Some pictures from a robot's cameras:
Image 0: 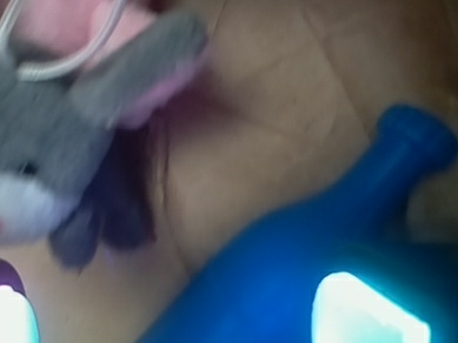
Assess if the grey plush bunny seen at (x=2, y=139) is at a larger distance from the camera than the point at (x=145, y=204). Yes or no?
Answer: No.
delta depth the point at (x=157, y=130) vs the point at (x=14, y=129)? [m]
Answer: Approximately 0.048 m.
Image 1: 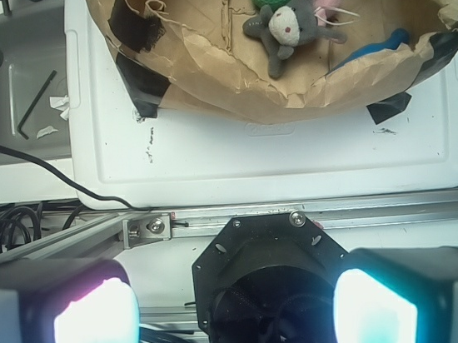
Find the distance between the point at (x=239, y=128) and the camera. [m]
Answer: Approximately 0.292 m.
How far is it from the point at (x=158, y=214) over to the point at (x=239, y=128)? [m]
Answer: Approximately 0.125 m.
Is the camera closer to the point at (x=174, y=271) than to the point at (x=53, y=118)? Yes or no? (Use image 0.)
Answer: No.
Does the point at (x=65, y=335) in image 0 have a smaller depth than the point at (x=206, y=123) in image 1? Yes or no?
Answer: Yes.
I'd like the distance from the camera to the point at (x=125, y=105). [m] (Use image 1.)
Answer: Approximately 0.296 m.
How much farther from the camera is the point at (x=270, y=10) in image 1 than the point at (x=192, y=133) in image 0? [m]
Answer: 0.140 m.
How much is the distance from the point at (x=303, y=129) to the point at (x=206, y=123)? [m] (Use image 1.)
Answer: Approximately 0.102 m.
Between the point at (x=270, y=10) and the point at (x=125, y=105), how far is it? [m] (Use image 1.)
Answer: Approximately 0.179 m.
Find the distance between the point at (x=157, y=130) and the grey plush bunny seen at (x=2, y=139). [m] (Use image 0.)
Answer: Approximately 0.056 m.
